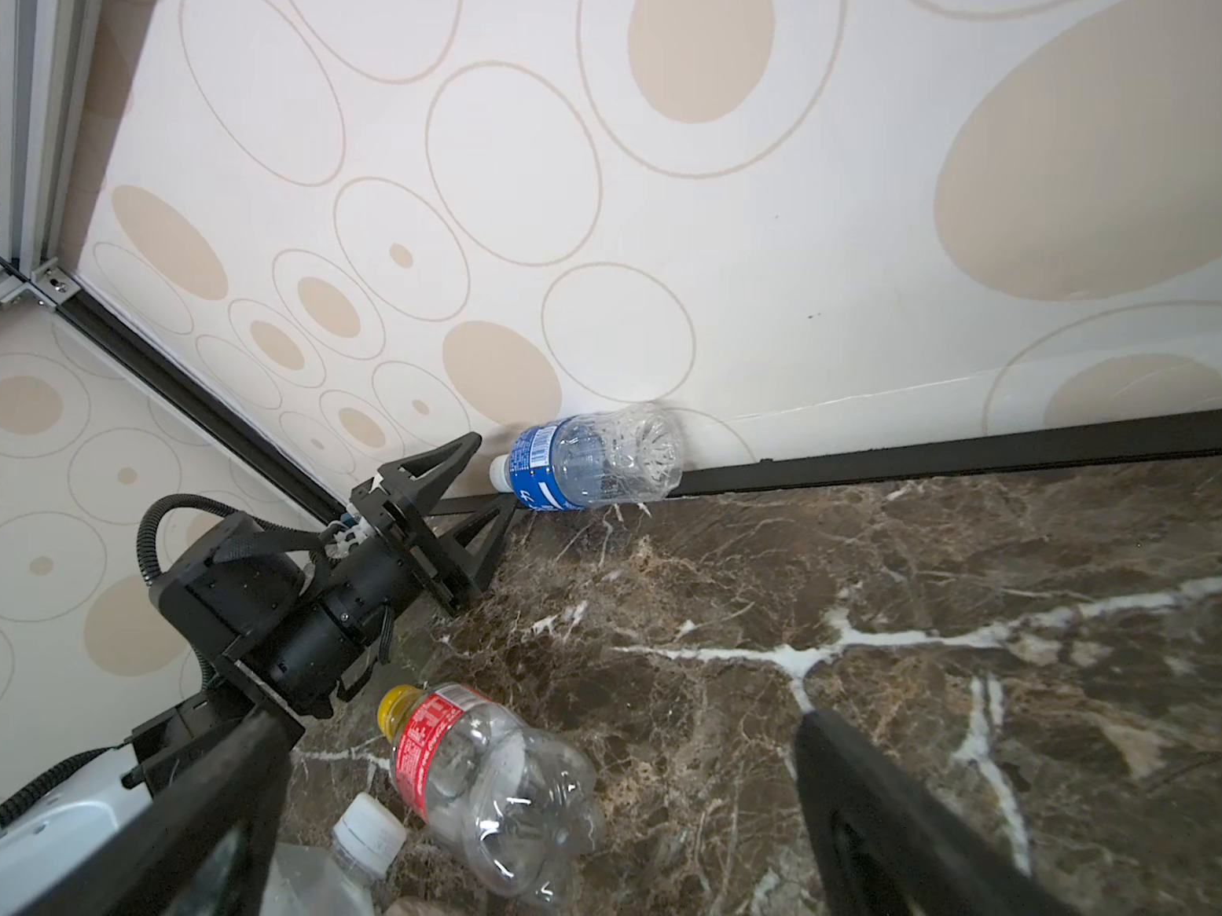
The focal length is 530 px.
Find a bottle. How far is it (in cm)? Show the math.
Position in the image: (597, 459)
Edges: (580, 416), (591, 505)
Size in the image = √((591 - 580)² + (505 - 416)²) = 90 px
True size ≈ 6.2 cm
Depth = focal length · true size / size in the image = 530 · 6.2 / 90 = 36.5 cm
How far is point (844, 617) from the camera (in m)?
0.240
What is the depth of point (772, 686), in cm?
24.1
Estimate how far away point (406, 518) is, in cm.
35.8
